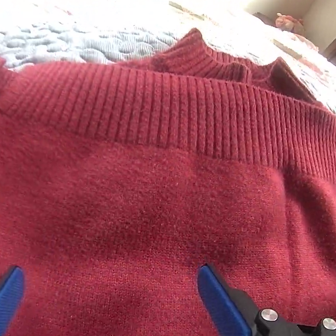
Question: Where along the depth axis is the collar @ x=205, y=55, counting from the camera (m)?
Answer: 0.215

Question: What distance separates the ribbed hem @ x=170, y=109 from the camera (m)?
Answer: 0.177

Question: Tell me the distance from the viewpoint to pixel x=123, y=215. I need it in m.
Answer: 0.138

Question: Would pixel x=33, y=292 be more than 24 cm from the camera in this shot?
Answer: no

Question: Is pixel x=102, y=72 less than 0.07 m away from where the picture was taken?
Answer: no

